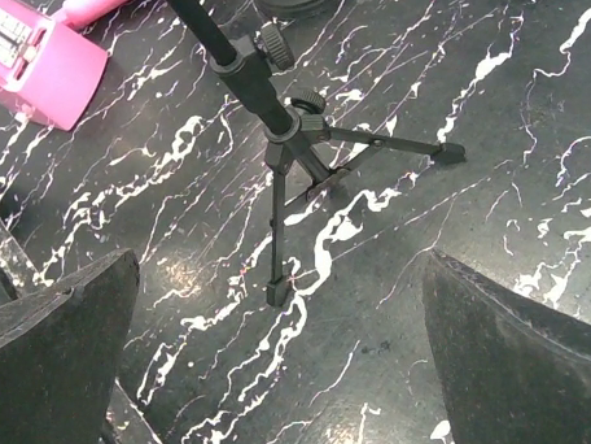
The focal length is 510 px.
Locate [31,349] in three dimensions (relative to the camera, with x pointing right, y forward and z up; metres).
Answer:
(-0.046, 0.087, -0.022)

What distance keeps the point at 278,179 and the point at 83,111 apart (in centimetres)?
29.3

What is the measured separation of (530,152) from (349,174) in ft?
0.40

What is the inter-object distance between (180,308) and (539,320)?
0.33 metres

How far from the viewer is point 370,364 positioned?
0.33 metres

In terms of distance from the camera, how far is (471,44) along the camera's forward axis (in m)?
0.37

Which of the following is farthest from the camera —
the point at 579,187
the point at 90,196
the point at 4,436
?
the point at 90,196

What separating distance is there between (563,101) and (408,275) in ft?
0.50

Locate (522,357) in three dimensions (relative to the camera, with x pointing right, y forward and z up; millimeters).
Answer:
(39, 89, -23)

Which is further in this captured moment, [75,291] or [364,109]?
[364,109]

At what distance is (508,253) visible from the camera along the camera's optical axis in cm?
31.9

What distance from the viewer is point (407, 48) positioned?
389 mm

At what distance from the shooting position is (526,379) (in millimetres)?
87

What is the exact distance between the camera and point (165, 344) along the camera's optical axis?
388 millimetres

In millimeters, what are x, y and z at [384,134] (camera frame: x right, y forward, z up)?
(65, 374, 65)

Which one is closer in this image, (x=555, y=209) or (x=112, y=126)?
(x=555, y=209)

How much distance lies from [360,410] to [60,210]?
327mm

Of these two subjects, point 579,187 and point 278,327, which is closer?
point 579,187

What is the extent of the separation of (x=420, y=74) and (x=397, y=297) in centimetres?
16.7

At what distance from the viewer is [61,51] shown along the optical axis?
1.531 feet

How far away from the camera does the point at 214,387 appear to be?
0.36 metres

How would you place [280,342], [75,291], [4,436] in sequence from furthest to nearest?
[280,342]
[75,291]
[4,436]

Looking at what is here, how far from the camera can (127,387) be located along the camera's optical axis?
0.39m
